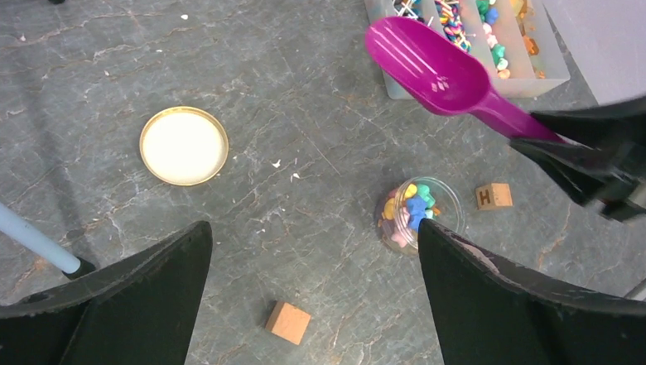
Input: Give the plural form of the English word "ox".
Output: The plural of "ox" is "oxen".
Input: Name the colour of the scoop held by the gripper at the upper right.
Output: The scoop is magenta.
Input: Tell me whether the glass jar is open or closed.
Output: The glass jar is open.
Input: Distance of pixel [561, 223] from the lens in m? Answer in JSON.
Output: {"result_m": 0.528}
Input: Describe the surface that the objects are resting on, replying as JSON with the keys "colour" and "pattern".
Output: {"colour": "grey", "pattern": "marble-like veining"}
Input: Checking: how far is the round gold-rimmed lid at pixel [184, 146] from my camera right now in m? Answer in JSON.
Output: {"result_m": 0.368}
